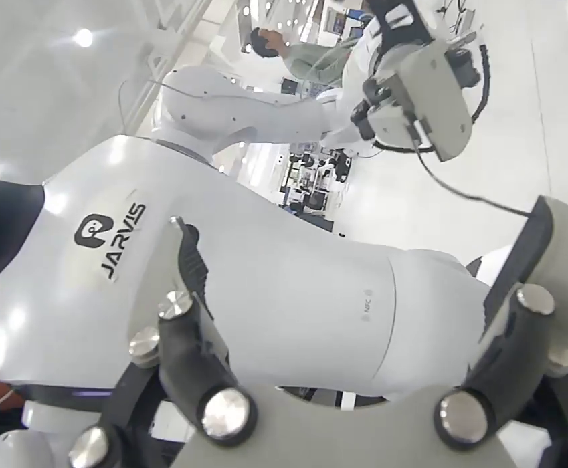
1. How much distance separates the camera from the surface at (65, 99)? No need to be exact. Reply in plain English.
About 3.9m.
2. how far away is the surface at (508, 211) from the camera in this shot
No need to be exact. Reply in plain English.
The camera is 1.2m from the surface at (508, 211).
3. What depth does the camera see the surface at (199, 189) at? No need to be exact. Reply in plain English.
I'd estimate 0.4m.
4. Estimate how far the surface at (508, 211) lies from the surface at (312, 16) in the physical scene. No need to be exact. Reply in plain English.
Just about 5.5m.
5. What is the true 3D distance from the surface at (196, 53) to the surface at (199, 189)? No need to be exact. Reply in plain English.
Around 5.7m.
